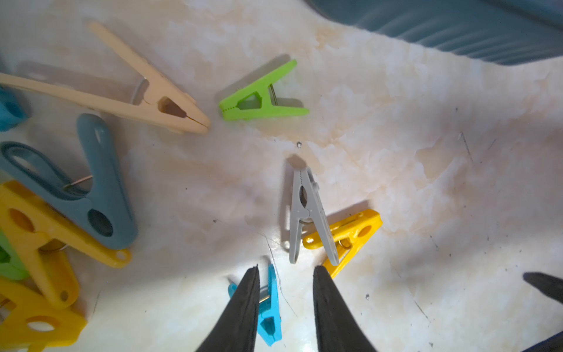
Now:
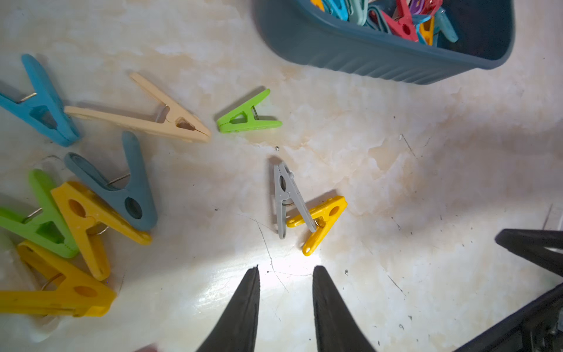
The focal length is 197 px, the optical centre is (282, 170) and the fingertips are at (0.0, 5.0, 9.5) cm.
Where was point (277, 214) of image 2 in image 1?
[290, 231]
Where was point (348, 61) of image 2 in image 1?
[414, 25]
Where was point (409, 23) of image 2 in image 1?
out of view
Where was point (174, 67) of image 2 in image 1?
[160, 18]
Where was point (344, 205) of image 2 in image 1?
[378, 224]
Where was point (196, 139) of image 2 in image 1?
[188, 130]
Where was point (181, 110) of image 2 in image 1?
[166, 86]
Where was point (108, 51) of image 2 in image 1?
out of view
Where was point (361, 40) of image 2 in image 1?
out of view
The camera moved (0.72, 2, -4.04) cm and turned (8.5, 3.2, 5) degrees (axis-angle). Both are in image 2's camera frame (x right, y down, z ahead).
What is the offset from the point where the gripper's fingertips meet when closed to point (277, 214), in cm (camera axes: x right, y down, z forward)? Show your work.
In image 1: (290, 231)
Lens distortion: small
Without the rotation = (290, 231) rotated by (-8.5, -3.2, -5) degrees = (286, 264)
Parallax in y = 264 - 214 = 50 px
Pixels from centre = 264 - 170 = 94 px
Depth = (focal length × move down - pixels from centre × move ahead) / parallax = (197 × 2 - 94 × (-4.04)) / 50 = (394 - (-379.76)) / 50 = 773.76 / 50 = 15.5 cm
Right of the camera ≈ -0.4 cm
Down from the camera ≈ 3.3 cm
From the fingertips = (right, down, depth) - fingertips = (-0.4, 3.3, 15.5) - (0.0, 5.0, 9.5) = (-0.4, -1.7, 6.0) cm
If I closed now, would that point be between the fingertips? no
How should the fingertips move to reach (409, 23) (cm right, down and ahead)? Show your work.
In image 1: out of view, so can't triangulate
Depth ≈ 18.7 cm
Right of the camera ≈ 12.1 cm
Down from the camera ≈ -13.1 cm
From the fingertips = (right, down, depth) - fingertips = (12.1, -13.1, 18.7) - (0.0, 5.0, 9.5) = (12.1, -18.1, 9.2) cm
If I closed now, would that point be between the fingertips? no
